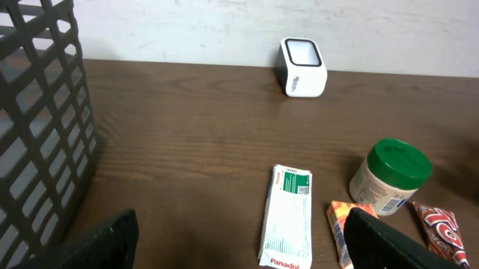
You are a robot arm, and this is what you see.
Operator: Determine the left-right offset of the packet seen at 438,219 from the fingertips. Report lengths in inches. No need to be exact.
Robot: Best guess: 10 in to the right.
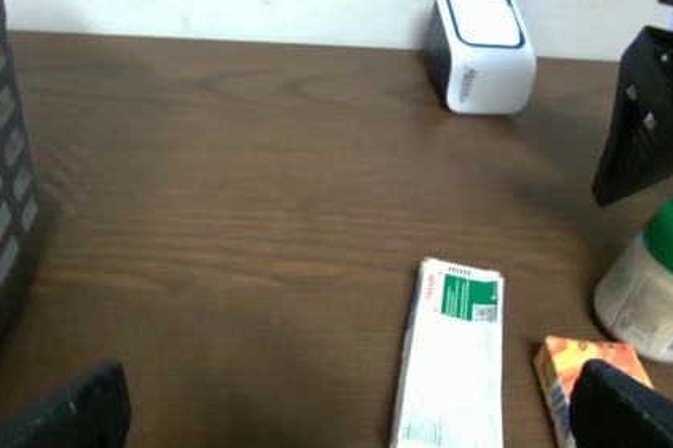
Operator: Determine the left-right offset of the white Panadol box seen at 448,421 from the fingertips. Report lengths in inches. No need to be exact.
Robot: Best guess: 2 in to the right.
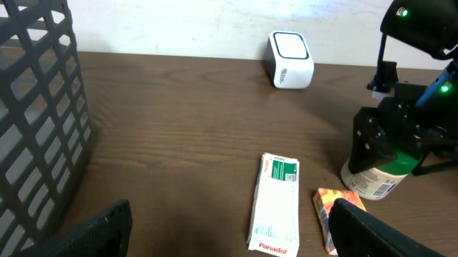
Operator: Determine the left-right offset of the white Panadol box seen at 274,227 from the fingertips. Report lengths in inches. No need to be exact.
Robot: Best guess: 2 in to the right.
